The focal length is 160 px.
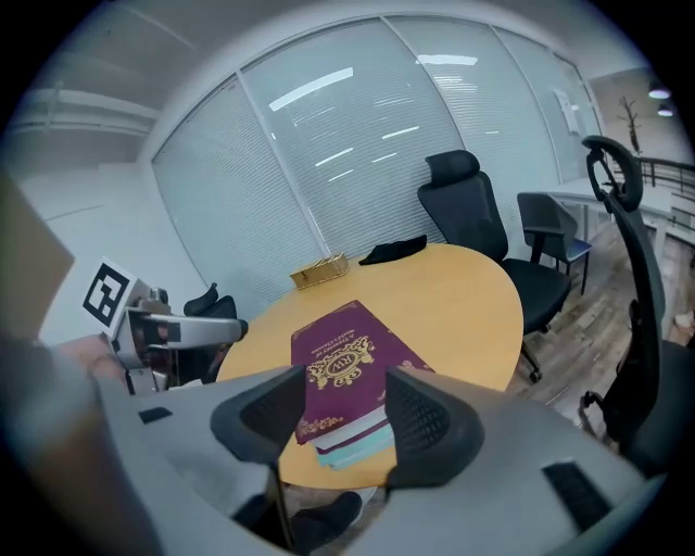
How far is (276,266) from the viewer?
106.3 cm

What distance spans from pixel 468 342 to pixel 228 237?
1346 millimetres

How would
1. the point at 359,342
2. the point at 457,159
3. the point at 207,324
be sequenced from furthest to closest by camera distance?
1. the point at 457,159
2. the point at 359,342
3. the point at 207,324

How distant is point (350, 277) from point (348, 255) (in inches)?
13.15

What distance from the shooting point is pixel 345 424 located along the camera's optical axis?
12.6cm

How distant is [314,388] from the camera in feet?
0.588

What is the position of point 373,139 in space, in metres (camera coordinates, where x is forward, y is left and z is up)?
(0.735, -0.142, 0.809)

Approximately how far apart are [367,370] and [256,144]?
1245 millimetres

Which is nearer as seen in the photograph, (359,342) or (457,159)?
(359,342)

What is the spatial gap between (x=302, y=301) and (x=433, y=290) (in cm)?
52.3

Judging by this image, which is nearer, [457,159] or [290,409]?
[290,409]

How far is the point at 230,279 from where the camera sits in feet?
3.644

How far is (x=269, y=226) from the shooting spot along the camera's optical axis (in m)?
0.956

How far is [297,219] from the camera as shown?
37.03 inches

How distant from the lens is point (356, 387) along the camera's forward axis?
16.1cm

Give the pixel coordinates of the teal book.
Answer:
(357, 447)

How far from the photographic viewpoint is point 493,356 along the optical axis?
182mm

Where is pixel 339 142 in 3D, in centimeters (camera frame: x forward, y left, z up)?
(75.0, 4.6, 79.3)
